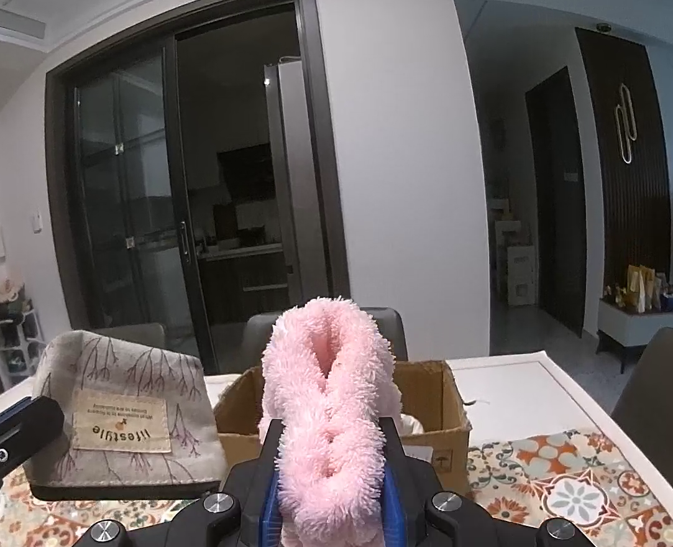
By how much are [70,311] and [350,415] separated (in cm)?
222.7

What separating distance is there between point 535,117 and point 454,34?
7.014 feet

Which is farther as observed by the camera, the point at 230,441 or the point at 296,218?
the point at 296,218

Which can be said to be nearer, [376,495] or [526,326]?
[376,495]

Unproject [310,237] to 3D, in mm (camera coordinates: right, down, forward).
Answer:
(-116, -163, 1710)

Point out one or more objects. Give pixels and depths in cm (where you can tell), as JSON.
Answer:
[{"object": "open cardboard box", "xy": [440, 423]}, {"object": "fuzzy pink slipper", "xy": [328, 429], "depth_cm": 9.4}]

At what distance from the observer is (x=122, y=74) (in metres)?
1.610

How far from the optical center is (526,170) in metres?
3.359

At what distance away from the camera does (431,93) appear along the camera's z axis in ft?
4.607

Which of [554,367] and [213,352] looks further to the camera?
[213,352]

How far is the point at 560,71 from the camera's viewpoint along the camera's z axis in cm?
228.9

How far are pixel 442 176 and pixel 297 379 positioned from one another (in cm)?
148.1

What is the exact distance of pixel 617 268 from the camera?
2101mm

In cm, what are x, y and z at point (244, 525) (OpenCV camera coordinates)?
(-1.9, 5.1, 6.4)

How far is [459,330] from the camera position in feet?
5.125

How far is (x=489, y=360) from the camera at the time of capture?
0.723 metres

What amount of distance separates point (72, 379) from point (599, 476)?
0.523m

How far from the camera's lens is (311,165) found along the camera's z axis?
5.349 ft
